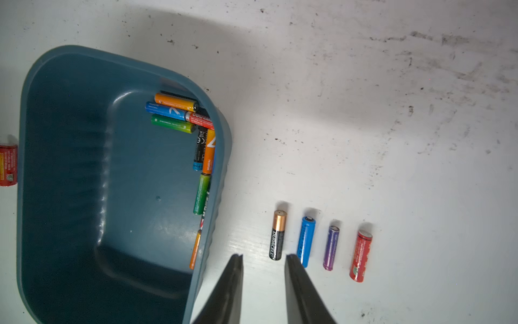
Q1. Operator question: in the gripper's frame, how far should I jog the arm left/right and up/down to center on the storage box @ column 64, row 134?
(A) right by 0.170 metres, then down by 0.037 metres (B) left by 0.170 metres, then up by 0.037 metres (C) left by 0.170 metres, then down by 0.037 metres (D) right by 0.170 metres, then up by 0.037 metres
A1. (B) left by 0.170 metres, then up by 0.037 metres

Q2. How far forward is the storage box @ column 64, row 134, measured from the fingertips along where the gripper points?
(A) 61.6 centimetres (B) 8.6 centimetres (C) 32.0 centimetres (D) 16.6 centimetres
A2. (B) 8.6 centimetres

